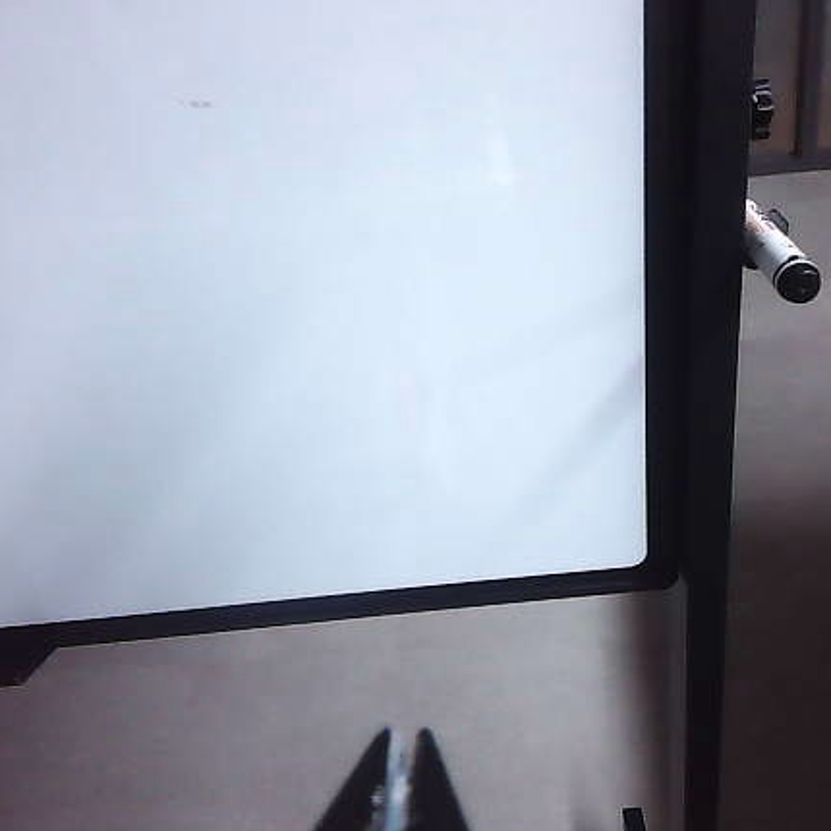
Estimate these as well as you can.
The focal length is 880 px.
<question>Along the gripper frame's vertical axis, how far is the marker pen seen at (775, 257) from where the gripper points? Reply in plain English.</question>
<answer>Shift 48 mm down.</answer>
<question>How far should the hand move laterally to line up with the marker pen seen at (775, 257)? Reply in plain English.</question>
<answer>113 mm to the right.</answer>
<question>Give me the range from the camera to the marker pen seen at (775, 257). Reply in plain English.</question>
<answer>It's roughly 337 mm from the lens.</answer>
